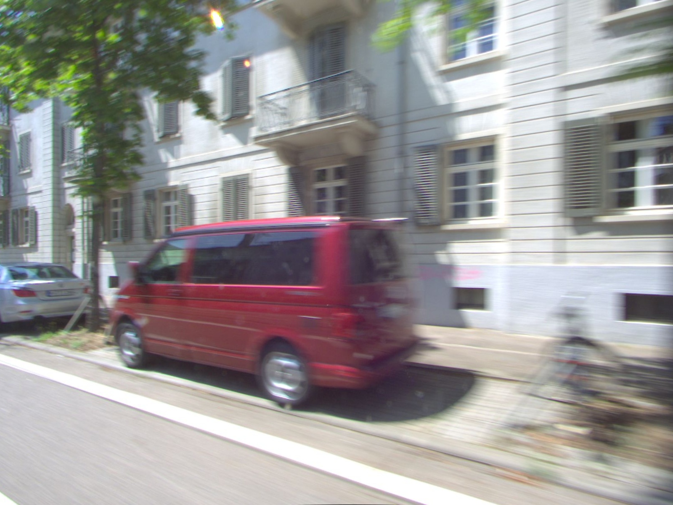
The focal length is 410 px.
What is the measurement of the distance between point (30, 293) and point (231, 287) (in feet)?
21.6

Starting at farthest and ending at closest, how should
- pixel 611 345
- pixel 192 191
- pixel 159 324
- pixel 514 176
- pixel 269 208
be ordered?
pixel 192 191 → pixel 269 208 → pixel 514 176 → pixel 611 345 → pixel 159 324

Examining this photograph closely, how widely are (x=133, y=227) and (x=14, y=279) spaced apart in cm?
637

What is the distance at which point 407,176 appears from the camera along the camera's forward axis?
30.7 feet

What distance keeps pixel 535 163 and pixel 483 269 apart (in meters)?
2.18

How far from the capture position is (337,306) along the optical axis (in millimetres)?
3989

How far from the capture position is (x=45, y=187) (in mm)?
18830

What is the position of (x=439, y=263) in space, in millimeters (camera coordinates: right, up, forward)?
(2245, -236, 8917)

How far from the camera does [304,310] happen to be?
4.19 m

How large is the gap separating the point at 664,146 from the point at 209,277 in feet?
24.5

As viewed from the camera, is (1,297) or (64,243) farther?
(64,243)

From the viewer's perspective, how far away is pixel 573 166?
7.23 m

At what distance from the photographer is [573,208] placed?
7.21m

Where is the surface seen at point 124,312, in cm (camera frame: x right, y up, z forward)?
(-305, -84, 604)

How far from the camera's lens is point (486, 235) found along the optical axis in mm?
8350

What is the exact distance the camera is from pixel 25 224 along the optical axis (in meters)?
20.3

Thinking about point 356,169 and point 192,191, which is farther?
point 192,191

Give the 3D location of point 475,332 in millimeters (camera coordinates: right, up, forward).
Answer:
(2793, -1540, 8211)

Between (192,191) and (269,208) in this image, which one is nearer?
(269,208)

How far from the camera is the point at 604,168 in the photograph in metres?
7.03

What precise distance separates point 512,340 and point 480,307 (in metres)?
1.21

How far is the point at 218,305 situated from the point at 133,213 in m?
12.3

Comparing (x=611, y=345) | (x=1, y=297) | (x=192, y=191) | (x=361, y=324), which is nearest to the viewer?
(x=361, y=324)
